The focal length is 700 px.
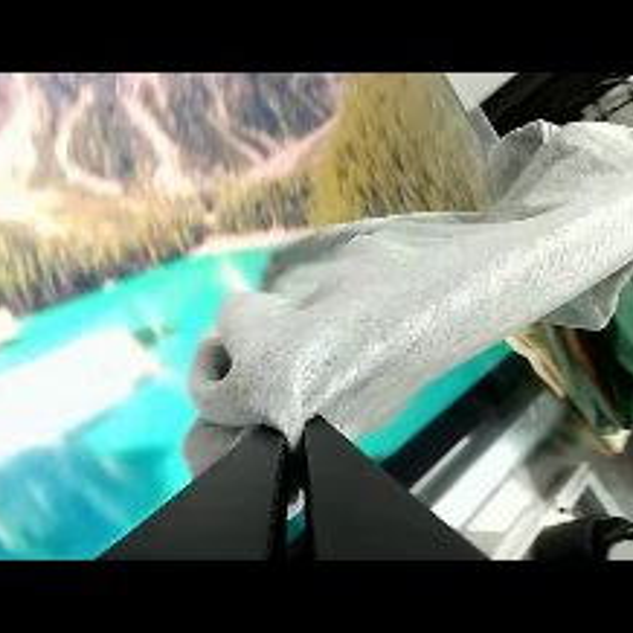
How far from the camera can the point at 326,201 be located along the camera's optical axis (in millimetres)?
847

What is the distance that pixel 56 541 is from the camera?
1.614 feet

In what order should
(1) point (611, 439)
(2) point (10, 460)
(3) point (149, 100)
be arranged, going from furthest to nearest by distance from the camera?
(1) point (611, 439) → (3) point (149, 100) → (2) point (10, 460)

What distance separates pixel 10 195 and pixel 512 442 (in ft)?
2.08

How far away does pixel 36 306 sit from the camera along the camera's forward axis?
55.7cm

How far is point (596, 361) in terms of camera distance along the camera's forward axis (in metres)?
0.93

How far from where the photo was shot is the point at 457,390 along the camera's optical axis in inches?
34.45

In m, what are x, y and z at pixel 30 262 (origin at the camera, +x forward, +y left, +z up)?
(0.568, 0.236, 0.044)

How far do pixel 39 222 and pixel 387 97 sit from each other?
0.61 metres

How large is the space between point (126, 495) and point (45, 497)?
6.4 cm

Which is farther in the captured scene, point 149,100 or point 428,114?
point 428,114

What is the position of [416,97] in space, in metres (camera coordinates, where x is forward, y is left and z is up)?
(1.089, -0.154, 0.339)

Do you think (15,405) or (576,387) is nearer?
(15,405)

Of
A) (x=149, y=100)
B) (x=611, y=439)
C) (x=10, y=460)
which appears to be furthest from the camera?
(x=611, y=439)

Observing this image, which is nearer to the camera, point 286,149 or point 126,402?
point 126,402

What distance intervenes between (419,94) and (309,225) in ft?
1.36

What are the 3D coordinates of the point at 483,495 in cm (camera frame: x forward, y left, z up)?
(79.1, -18.8, -20.2)

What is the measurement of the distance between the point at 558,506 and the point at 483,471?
11.0 centimetres

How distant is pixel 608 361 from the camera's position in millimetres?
920

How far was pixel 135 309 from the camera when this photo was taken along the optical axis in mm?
613

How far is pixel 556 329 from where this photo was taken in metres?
0.93

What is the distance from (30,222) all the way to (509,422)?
614 mm

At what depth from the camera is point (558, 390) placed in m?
0.97
